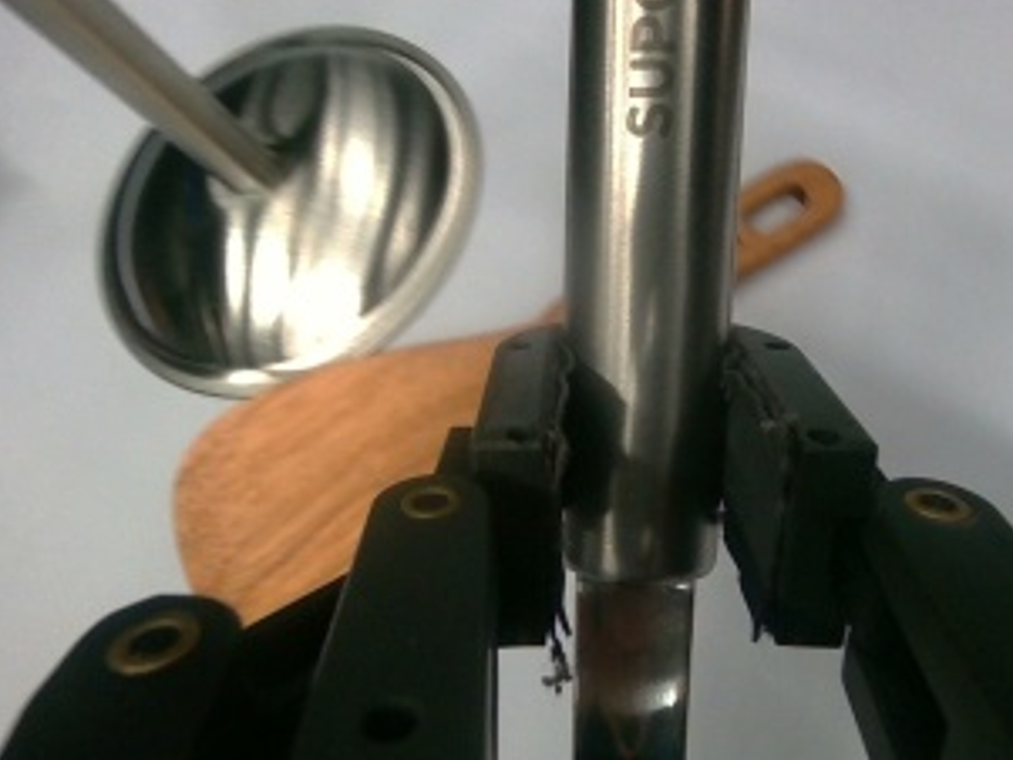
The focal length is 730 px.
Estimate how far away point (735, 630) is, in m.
0.187
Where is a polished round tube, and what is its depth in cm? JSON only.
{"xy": [233, 159], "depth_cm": 23.3}
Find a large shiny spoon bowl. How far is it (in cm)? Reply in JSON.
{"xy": [287, 213], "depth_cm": 25.1}
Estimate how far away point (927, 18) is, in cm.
23.0
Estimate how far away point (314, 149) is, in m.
0.258
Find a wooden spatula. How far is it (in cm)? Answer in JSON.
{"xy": [294, 462], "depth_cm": 21.8}
